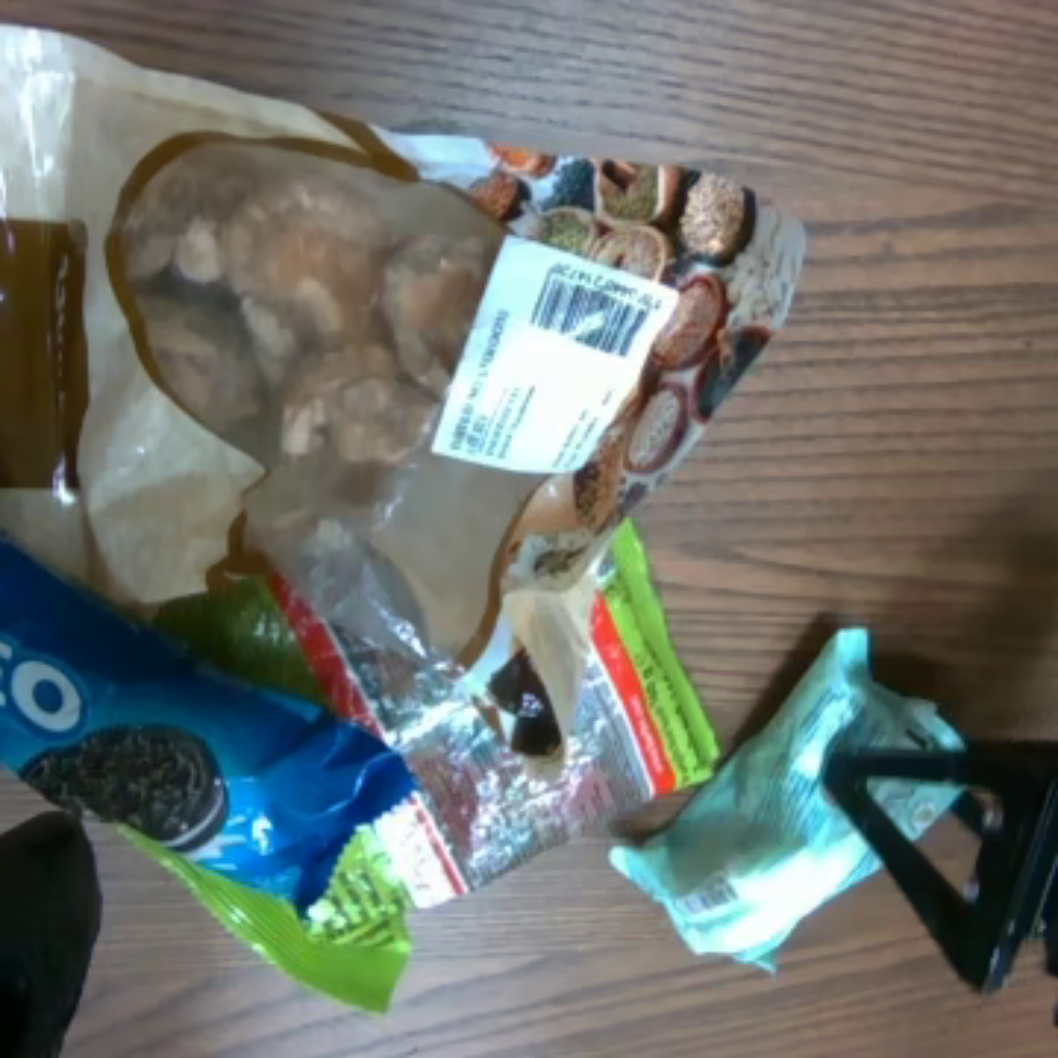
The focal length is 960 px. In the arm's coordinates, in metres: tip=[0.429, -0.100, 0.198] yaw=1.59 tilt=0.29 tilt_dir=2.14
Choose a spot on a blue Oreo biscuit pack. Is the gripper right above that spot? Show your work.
Blue Oreo biscuit pack: at (213, 762)
Going straight down, the gripper lands at: (449, 527)
Gap right in the picture ≈ -0.056 m
Gap up in the picture ≈ -0.058 m
Picture right, in the arm's axes = (cos(yaw), sin(yaw)) = (cos(1.59), sin(1.59)) = (-0.019, 1.000)
Picture up, in the arm's axes = (-sin(yaw), cos(yaw)) = (-1.000, -0.019)
Move = gap right × picture right + gap up × picture up = -0.056 × (-0.019, 1.000) + (-0.058) × (-1.000, -0.019) = (0.059, -0.055) m
New position = tip + move = (0.429, -0.100) + (0.059, -0.055) = (0.488, -0.155) m
Length of the move = √(0.059² + (-0.055)²) = 0.081 m
Lined up (within 0.02 m)? 0.081 ≥ 0.02, so no
